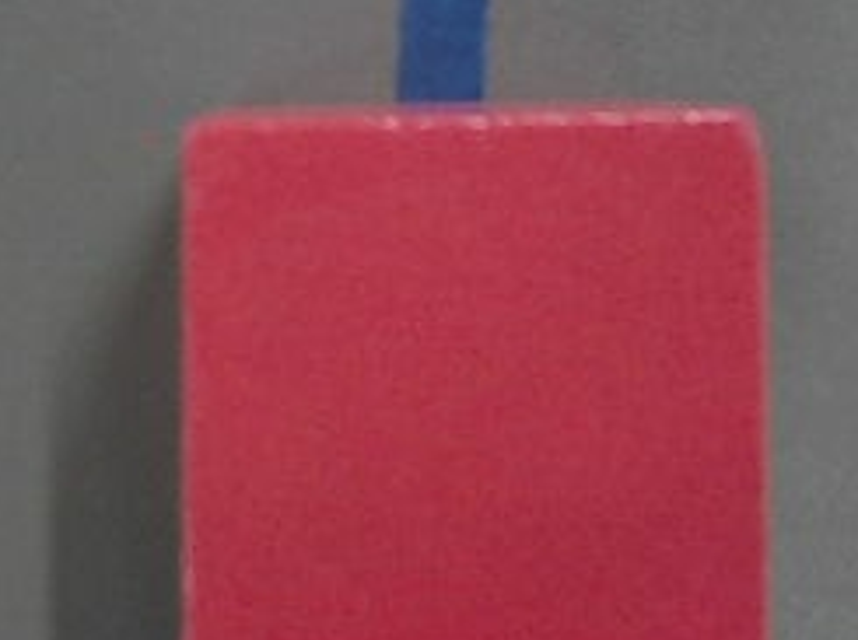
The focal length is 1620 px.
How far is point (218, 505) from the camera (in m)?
0.137
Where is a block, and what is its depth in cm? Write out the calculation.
Location: (474, 326)
Edge pixels: (187, 414), (765, 414)
Span in the image = 765 − 187 = 578 px
Physical span ≈ 4.9 cm
Distance from the camera = focal length × physical span ÷ span in the image = 1620 × 4.9 ÷ 578 = 13.7 cm
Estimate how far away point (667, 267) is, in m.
0.136
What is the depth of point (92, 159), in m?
0.185
